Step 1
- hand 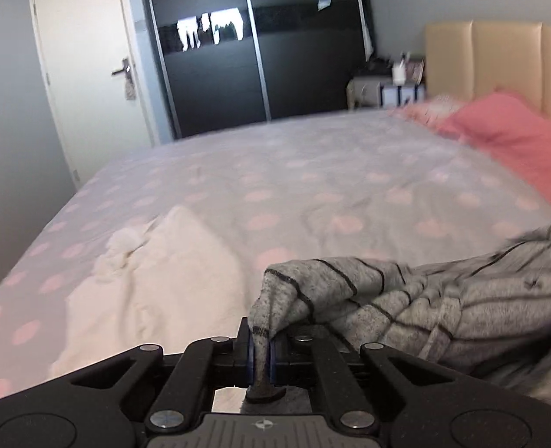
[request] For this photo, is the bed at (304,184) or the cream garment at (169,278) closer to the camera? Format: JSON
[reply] {"value": "cream garment"}
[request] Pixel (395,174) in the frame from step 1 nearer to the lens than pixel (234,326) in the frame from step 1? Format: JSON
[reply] {"value": false}
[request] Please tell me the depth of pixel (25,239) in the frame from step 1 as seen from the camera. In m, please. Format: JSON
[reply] {"value_m": 1.639}
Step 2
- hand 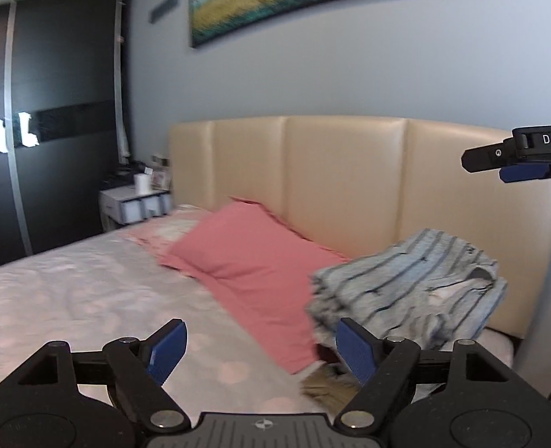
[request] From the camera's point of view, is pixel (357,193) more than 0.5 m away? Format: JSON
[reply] {"value": true}
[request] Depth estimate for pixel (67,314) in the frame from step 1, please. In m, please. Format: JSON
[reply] {"value_m": 0.470}
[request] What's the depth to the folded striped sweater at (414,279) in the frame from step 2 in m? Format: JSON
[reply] {"value_m": 0.412}
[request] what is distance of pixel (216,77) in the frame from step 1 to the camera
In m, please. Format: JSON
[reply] {"value_m": 2.306}
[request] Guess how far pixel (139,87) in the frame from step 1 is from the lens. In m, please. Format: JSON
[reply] {"value_m": 2.168}
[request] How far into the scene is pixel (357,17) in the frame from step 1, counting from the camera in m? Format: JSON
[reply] {"value_m": 2.209}
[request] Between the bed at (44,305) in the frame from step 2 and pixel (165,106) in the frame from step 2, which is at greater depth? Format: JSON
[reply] {"value": "pixel (165,106) in the frame from step 2"}
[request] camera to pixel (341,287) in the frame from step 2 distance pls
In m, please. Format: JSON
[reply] {"value_m": 0.393}
